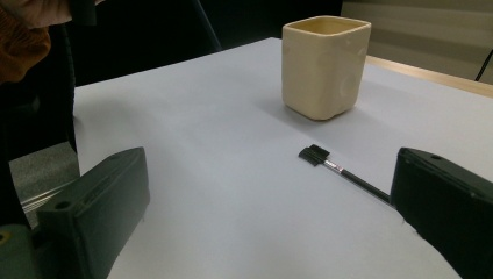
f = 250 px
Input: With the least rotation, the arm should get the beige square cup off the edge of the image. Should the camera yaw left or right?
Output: left
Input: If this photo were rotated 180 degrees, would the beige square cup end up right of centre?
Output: no
